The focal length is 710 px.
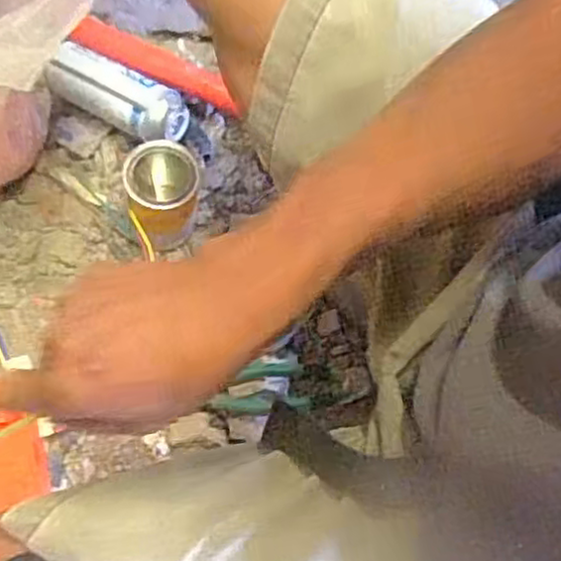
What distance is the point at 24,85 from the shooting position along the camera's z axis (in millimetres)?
599

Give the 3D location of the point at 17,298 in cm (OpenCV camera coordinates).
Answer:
(-31.2, 2.3, 80.3)

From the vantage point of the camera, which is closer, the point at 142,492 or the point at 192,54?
the point at 142,492

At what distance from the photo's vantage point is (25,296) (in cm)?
80.5

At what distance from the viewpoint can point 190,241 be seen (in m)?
0.852

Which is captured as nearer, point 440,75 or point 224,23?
point 440,75

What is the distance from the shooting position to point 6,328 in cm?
78.3

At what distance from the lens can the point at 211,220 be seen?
34.21 inches

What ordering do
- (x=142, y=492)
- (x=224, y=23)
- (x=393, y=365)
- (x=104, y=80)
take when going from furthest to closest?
(x=104, y=80), (x=224, y=23), (x=393, y=365), (x=142, y=492)

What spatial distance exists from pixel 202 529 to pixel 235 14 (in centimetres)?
36.8

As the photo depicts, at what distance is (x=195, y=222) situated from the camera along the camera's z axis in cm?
86.6

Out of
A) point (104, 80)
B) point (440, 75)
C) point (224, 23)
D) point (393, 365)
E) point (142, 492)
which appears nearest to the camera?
point (440, 75)

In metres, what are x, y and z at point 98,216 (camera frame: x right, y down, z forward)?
(-0.224, -0.075, 0.851)

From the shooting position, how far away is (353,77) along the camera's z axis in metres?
0.500

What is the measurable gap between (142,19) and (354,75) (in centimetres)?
48.4

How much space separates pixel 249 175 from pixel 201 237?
4.02 inches

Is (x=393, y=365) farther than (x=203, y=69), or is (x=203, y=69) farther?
(x=203, y=69)

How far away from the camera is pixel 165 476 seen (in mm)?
450

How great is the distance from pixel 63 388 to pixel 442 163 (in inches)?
8.35

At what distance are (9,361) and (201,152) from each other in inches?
13.49

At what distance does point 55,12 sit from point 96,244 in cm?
29.8

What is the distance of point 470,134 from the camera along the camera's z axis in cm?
36.2

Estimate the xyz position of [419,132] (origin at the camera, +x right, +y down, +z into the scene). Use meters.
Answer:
(0.064, -0.068, 0.360)
